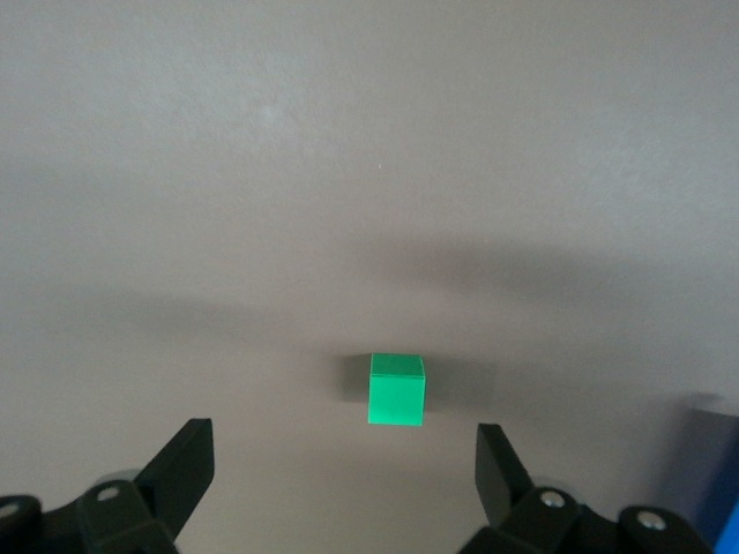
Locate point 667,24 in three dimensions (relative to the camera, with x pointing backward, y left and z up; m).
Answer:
(-0.254, -0.169, 0.147)

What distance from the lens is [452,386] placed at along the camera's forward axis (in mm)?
308

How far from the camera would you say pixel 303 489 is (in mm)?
329

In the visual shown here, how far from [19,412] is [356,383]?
248 mm

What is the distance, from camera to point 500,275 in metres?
0.290

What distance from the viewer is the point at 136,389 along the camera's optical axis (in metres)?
0.316

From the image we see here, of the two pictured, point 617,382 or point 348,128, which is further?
point 617,382

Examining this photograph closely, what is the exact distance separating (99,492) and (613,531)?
118mm

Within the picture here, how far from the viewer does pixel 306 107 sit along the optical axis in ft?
0.892

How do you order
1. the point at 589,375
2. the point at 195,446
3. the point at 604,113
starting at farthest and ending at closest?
the point at 589,375
the point at 604,113
the point at 195,446

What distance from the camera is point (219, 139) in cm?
27.8

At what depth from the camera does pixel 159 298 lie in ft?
0.990

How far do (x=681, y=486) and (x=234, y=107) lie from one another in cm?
39.8

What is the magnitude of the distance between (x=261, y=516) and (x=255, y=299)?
16.9cm

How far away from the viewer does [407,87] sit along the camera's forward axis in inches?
10.51

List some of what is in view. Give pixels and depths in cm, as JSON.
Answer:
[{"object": "green cube", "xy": [396, 390], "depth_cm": 26.9}]

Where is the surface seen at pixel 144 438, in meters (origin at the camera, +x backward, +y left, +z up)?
(-0.325, 0.167, -0.114)

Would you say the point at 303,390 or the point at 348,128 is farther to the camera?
the point at 303,390
